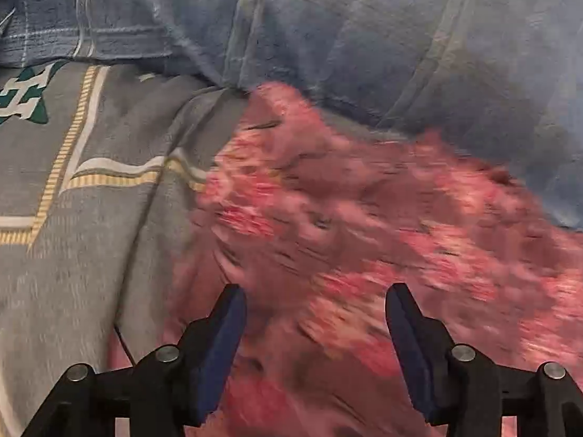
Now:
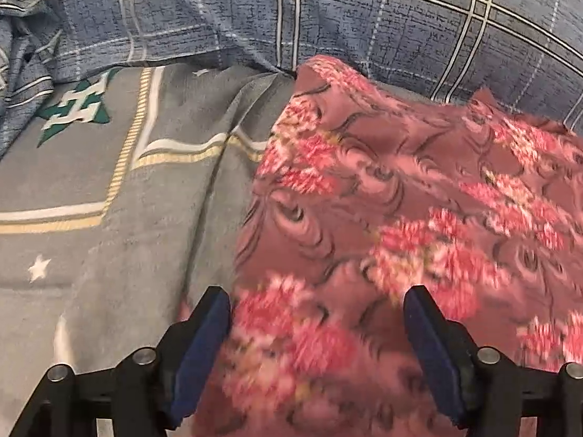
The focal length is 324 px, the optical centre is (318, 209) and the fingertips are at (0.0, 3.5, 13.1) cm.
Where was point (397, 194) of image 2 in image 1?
[337, 243]
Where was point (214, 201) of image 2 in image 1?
[147, 234]
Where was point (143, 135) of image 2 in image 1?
[80, 144]
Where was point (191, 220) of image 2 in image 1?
[123, 253]
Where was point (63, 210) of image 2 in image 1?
out of view
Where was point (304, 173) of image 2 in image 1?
[244, 210]
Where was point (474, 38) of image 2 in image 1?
[427, 78]
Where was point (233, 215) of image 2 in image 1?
[168, 250]
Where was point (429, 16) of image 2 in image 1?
[387, 50]
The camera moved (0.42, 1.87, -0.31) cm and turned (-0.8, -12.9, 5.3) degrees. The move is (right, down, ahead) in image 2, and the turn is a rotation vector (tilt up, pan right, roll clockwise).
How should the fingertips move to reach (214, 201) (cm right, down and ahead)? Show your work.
In image 1: (147, 234)
Lens distortion: too large to triangulate
Depth by eye ≈ 15.6 cm
Right of the camera ≈ -5.2 cm
Down from the camera ≈ -0.4 cm
From the fingertips = (right, down, depth) − fingertips = (-5.2, -0.4, 15.6) − (0.0, 3.5, 13.1) = (-5.2, -3.9, 2.5) cm
Is that point where the fingertips would close? no
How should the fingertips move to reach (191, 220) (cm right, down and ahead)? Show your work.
In image 1: (123, 253)
Lens distortion: too large to triangulate
Depth by eye ≈ 14.8 cm
Right of the camera ≈ -6.1 cm
Down from the camera ≈ 0.6 cm
From the fingertips = (right, down, depth) − fingertips = (-6.1, 0.6, 14.8) − (0.0, 3.5, 13.1) = (-6.1, -2.9, 1.7) cm
Is that point where the fingertips would close? no
